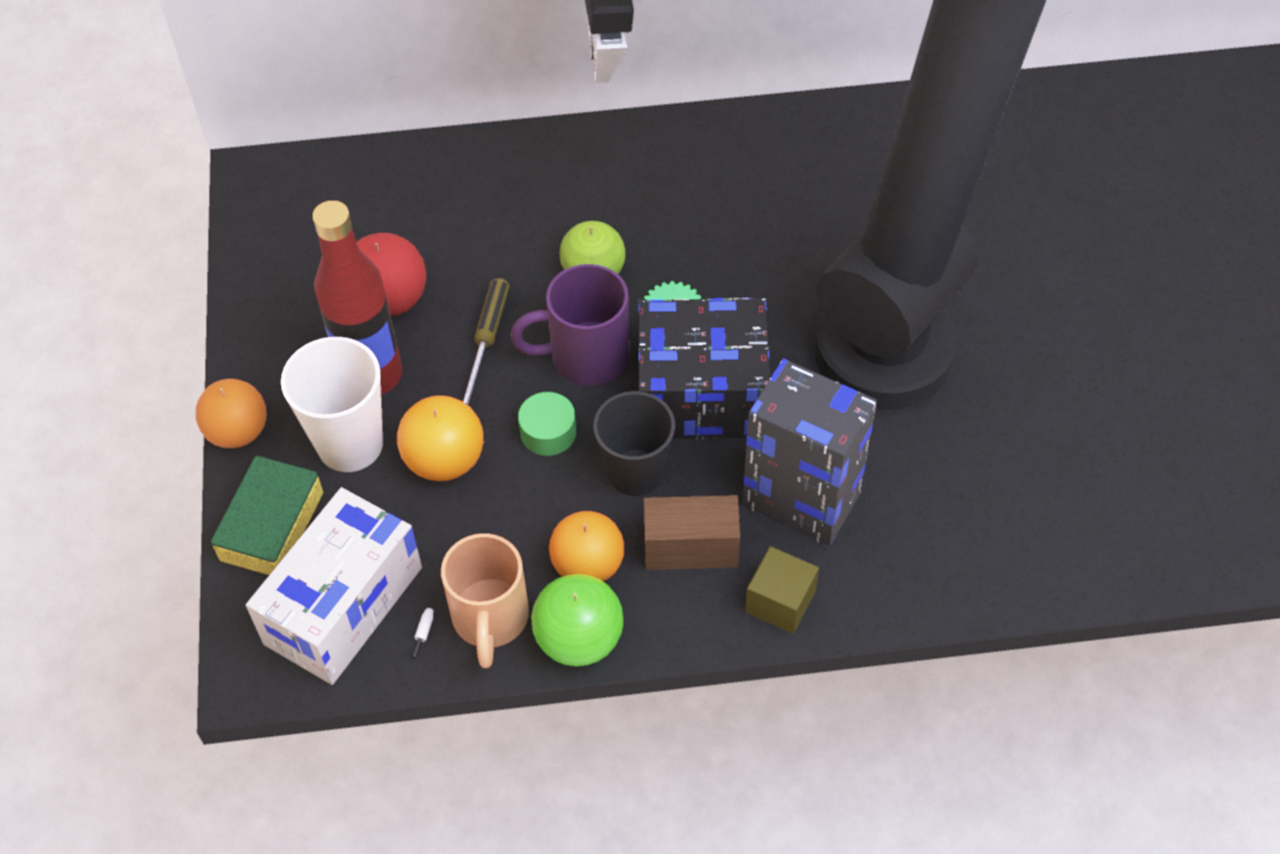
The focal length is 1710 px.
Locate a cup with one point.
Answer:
(334,390)

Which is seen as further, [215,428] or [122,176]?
[122,176]

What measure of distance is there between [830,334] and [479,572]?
1.317 ft

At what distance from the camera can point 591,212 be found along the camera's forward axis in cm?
174.0

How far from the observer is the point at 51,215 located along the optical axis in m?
2.84

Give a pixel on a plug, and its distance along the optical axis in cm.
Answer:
(423, 630), 147.4 cm

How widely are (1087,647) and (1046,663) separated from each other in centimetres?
6.5

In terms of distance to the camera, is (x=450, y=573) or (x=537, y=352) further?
(x=537, y=352)

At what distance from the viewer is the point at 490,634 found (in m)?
1.45

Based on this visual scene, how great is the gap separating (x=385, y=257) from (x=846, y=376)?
448 millimetres

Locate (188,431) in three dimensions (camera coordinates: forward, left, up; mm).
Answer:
(2604, 688, -7)

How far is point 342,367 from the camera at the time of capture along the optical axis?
1548 mm

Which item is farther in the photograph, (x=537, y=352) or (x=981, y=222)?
(x=981, y=222)

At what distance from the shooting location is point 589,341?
1.56m

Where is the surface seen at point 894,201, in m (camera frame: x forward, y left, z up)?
(1.402, -0.209, 0.185)

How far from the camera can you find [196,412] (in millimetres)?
1561

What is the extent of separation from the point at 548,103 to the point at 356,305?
1.469 feet

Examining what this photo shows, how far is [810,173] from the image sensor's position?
176.4cm

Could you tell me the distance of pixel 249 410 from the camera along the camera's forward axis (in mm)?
1554
